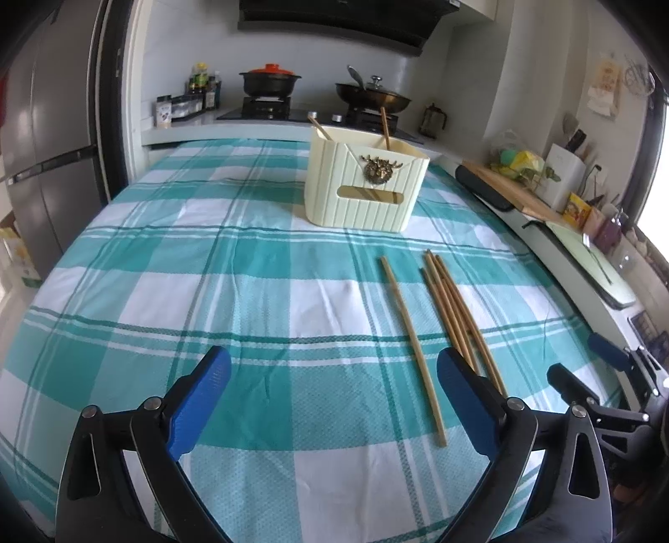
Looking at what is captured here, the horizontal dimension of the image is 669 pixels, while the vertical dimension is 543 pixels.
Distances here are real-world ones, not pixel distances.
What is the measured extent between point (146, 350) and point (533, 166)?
1.123 metres

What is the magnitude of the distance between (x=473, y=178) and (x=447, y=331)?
57.9cm

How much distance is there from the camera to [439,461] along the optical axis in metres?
0.149

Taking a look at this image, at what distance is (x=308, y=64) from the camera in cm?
95.0

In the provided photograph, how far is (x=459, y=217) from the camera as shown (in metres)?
0.488

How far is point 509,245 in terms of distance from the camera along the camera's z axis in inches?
18.02

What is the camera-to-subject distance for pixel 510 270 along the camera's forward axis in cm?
38.2

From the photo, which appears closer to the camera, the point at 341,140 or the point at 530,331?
the point at 530,331

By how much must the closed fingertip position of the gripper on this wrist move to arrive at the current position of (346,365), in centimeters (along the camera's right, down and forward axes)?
(1.2, 4.0, 7.7)

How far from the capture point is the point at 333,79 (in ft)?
3.342

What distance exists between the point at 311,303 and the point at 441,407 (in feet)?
0.519

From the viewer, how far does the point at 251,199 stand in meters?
0.397

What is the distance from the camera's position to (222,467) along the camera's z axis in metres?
0.126

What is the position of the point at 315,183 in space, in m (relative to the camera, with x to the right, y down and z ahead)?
(-0.022, -0.125, 0.333)

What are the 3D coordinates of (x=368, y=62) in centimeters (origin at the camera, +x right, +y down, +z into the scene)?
(18.0, -108.3, 96.3)

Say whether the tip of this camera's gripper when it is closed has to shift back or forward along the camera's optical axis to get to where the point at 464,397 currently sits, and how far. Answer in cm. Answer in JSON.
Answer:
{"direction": "back", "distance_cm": 4.8}

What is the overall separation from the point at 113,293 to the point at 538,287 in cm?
63.5

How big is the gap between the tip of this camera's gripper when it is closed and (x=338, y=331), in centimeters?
10.5

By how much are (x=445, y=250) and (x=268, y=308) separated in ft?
0.948

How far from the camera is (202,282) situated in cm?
25.0

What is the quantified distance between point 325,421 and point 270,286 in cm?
14.7

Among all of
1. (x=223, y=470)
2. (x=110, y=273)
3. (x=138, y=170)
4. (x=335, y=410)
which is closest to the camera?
(x=223, y=470)

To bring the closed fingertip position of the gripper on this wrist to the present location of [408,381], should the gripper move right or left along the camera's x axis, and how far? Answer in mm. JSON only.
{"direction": "right", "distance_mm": 66}

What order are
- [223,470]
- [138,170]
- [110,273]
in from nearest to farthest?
[223,470]
[110,273]
[138,170]

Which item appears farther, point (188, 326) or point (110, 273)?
point (110, 273)

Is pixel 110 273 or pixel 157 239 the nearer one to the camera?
pixel 110 273

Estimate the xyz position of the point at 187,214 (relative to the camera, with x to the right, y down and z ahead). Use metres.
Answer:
(-0.219, -0.093, 0.339)
